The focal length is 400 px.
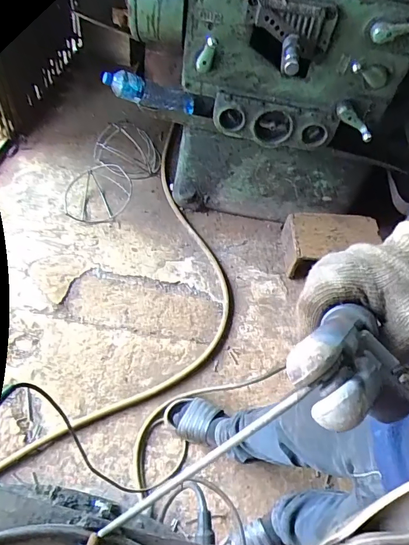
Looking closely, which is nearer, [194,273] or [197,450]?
[197,450]

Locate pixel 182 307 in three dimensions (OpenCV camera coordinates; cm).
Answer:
(-7.2, 11.1, 127.9)

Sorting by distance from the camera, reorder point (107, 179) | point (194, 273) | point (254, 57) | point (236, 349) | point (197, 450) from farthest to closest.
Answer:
point (107, 179)
point (194, 273)
point (236, 349)
point (197, 450)
point (254, 57)

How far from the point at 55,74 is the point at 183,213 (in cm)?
90.5

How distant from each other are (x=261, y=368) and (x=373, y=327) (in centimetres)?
96.1

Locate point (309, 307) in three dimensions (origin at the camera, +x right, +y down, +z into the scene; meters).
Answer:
(0.075, 0.025, 0.284)

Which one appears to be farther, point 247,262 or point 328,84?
point 247,262

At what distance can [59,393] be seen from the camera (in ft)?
3.567

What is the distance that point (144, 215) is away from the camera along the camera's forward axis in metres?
1.453

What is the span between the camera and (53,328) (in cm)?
119.1

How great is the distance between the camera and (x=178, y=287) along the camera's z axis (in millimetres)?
1315

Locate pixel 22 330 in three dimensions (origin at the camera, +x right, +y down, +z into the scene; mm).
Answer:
(-537, 171, 1177)

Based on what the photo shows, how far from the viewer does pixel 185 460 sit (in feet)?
3.415

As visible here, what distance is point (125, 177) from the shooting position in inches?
58.91

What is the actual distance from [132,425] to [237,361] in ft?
1.135

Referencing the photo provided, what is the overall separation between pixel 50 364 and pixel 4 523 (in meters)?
0.970

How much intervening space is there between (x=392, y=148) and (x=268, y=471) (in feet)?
3.468

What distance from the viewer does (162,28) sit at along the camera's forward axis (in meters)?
0.948

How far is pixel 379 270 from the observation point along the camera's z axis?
289mm

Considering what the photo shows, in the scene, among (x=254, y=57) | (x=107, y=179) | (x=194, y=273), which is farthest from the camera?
(x=107, y=179)

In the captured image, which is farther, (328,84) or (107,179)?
(107,179)

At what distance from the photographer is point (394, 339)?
0.896 ft

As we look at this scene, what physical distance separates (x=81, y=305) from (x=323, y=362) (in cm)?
116.0
